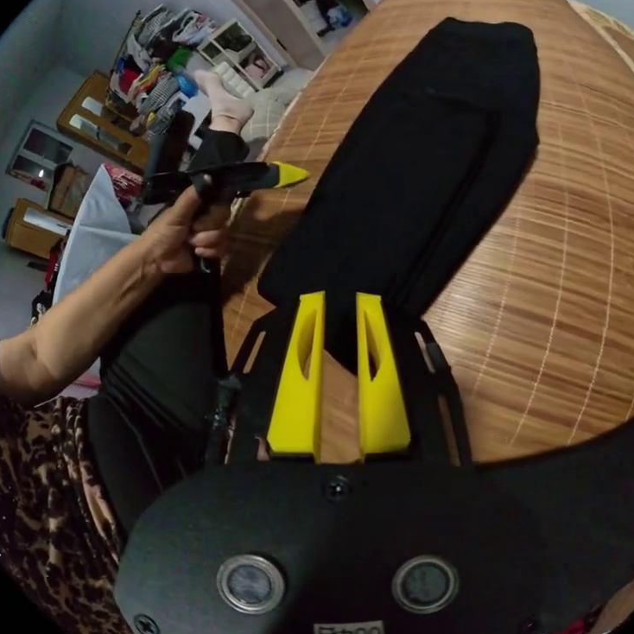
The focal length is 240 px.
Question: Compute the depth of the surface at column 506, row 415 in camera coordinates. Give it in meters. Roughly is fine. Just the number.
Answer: 0.20

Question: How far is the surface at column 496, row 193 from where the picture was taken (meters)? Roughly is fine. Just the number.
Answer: 0.21

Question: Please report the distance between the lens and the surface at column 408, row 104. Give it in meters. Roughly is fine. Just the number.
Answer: 0.26

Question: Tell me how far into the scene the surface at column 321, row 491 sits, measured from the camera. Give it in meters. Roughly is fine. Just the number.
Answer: 0.05

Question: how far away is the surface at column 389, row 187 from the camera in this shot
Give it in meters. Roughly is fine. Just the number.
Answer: 0.26

